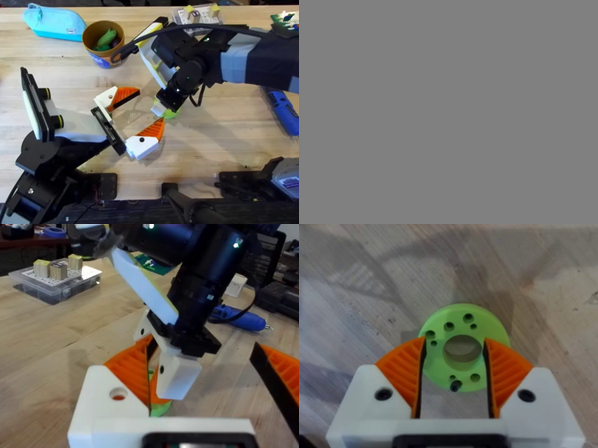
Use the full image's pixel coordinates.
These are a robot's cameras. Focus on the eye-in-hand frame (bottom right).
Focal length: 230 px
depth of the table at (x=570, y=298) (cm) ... 20.8
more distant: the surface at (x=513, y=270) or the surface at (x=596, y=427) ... surface at (x=596, y=427)
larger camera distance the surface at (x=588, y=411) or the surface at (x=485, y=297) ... surface at (x=588, y=411)
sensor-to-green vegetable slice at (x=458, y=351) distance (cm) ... 23.3
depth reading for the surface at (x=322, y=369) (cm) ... 25.4
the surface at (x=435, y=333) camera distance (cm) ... 20.0
